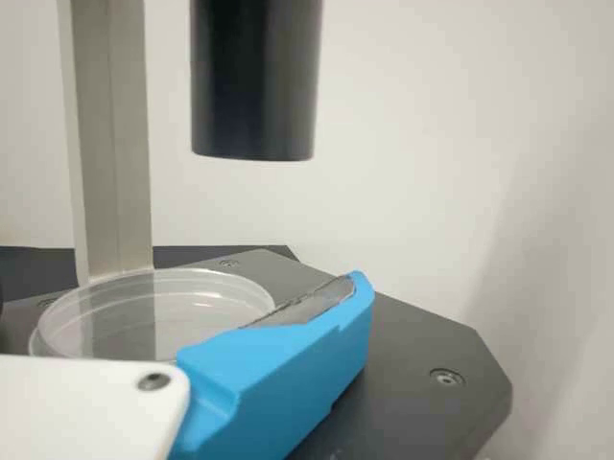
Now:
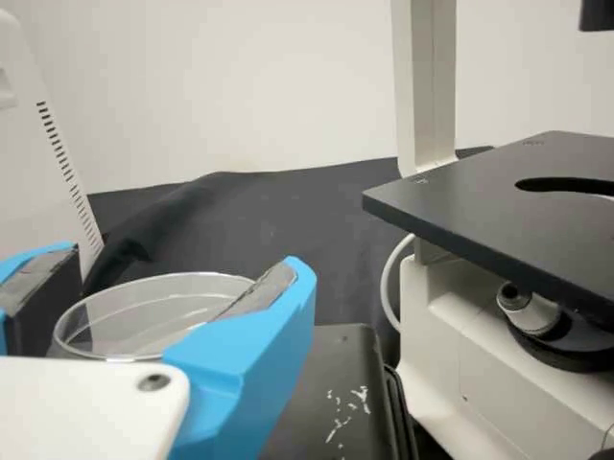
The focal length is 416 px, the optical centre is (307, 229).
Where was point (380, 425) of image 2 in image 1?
out of view
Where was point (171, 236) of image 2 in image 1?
out of view
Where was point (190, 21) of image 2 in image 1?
out of view
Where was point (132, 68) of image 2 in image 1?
out of view
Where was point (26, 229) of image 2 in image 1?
out of view
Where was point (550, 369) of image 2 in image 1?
out of view
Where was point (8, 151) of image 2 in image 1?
out of view
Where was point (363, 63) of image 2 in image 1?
[164, 81]
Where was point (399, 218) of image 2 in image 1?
out of view
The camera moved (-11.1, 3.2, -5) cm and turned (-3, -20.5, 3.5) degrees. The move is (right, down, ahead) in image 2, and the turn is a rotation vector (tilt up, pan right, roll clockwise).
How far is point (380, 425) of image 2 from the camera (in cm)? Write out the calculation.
Match in image 1: out of view, so can't triangulate
Estimated depth ~ 18.0 cm
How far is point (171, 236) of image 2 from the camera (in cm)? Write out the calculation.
Match in image 1: out of view, so can't triangulate
Estimated depth ~ 67.7 cm
